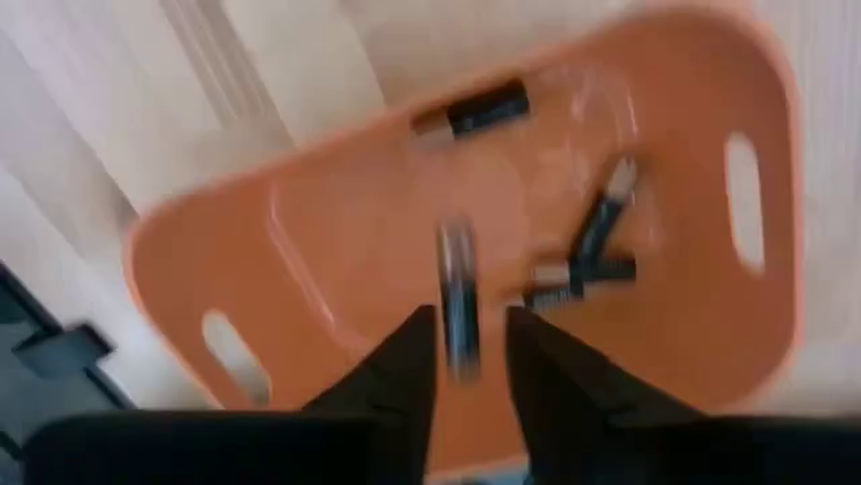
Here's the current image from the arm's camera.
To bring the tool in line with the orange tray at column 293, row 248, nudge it left.
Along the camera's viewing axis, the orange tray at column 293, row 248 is 0.221 metres out.
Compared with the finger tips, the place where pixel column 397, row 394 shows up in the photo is lower.
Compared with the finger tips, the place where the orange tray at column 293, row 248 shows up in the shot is higher.
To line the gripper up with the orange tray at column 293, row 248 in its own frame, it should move 0.081 metres to the left and 0.023 metres down.
